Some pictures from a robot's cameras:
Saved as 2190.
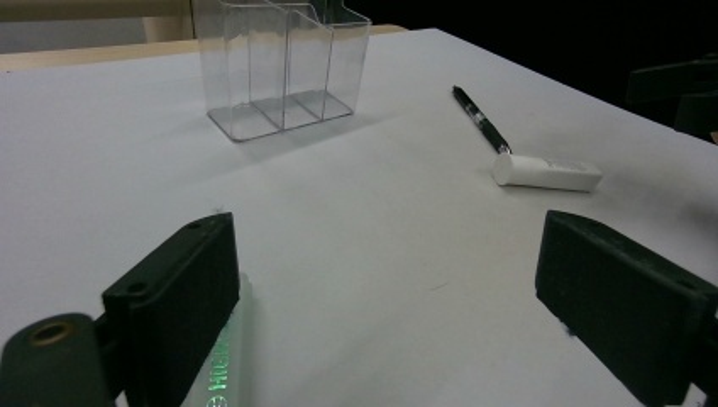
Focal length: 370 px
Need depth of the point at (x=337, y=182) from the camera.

The point at (x=337, y=182) is at a depth of 0.275 m.

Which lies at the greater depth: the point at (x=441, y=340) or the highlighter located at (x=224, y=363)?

Between the highlighter located at (x=224, y=363) and the point at (x=441, y=340), the one that lies farther from the camera is the point at (x=441, y=340).

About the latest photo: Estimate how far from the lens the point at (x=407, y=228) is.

In camera coordinates, the point at (x=407, y=228) has a depth of 0.250 m.

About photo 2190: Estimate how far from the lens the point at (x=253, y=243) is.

Measured from the camera, the point at (x=253, y=243) is 0.217 m away.

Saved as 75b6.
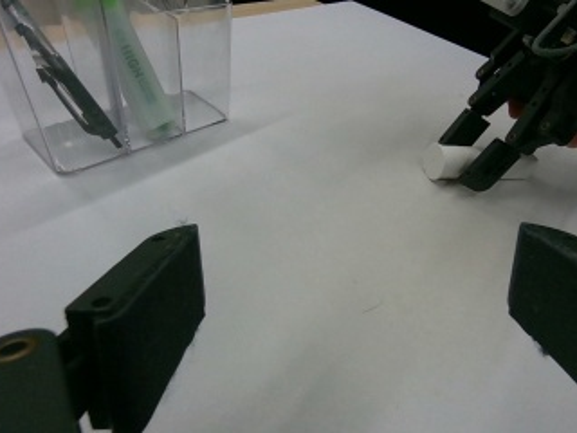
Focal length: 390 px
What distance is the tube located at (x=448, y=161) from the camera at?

The camera depth at the tube located at (x=448, y=161) is 0.272 m.

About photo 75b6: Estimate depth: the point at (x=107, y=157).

In camera coordinates, the point at (x=107, y=157) has a depth of 0.259 m.

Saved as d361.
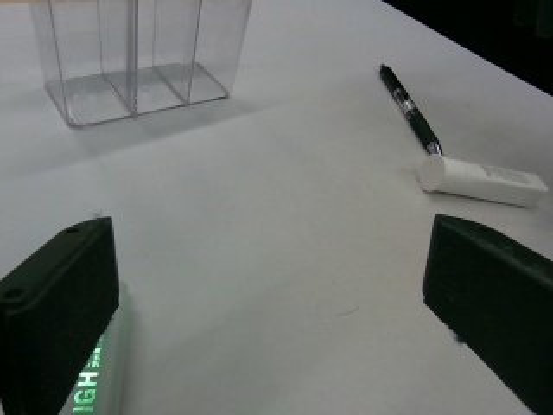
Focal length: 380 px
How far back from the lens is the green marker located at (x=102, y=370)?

The distance from the camera to the green marker located at (x=102, y=370) is 0.131 m.

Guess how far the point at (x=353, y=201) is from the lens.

Along the camera's viewing axis, the point at (x=353, y=201) is 0.254 m out.

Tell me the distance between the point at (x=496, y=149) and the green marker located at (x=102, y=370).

The straight-line distance between the point at (x=496, y=149) and the green marker located at (x=102, y=370) is 0.366 m.

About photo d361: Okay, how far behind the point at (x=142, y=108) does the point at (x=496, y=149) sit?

The offset in depth of the point at (x=496, y=149) relative to the point at (x=142, y=108) is 0.110 m.

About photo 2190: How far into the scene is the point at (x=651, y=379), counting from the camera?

From where the picture was taken, the point at (x=651, y=379) is about 0.067 m away.

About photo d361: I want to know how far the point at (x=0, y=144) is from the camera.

The distance from the camera to the point at (x=0, y=144) comes out to 0.203 m.

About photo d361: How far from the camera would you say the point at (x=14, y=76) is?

Seen from the camera, the point at (x=14, y=76) lies at a depth of 0.246 m.

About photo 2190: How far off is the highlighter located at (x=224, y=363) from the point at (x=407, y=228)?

The distance separating the point at (x=407, y=228) and the highlighter located at (x=224, y=363) is roughly 0.142 m.

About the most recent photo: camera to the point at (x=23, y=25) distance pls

Relative to the camera, the point at (x=23, y=25) sits at a depth of 0.293 m.

